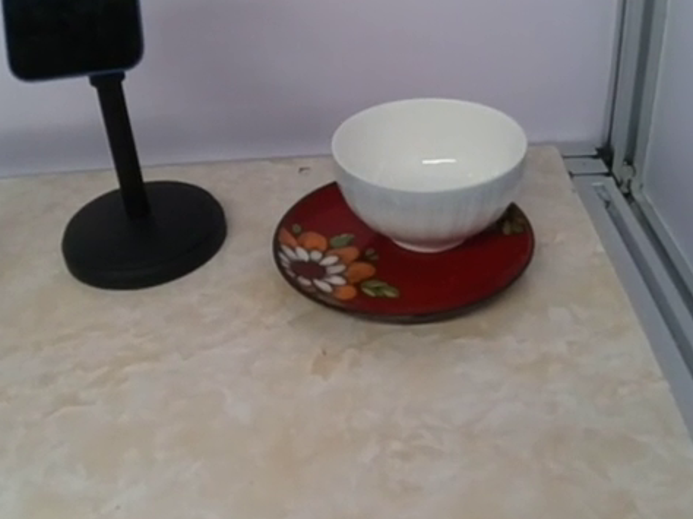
**Question:** Tell me the distance from the camera to the point at (126, 430). Roughly is fine.
**Answer:** Roughly 36 cm from the viewpoint.

**Question:** In this image, is the point at (67, 323) over 19 cm away from the camera? (Y/N)
**Answer:** Y.

**Question:** In the actual world, the point at (126, 430) is how far from the point at (319, 119)? Roughly is fine.
**Answer:** About 33 cm.

**Question:** which is deeper the point at (332, 461) or the point at (319, 119)
**Answer:** My answer is the point at (319, 119).

**Question:** From where the camera sits, does the point at (60, 34) lie nearer than the point at (160, 10)? (Y/N)
**Answer:** Y.

**Question:** Based on this photo, what's the distance between the point at (67, 323) and the point at (60, 34)? Roughly is fine.
**Answer:** 17 cm or so.

**Question:** Could you estimate how far the point at (353, 421) is from the camera? Roughly is fine.
**Answer:** Its depth is about 36 cm.

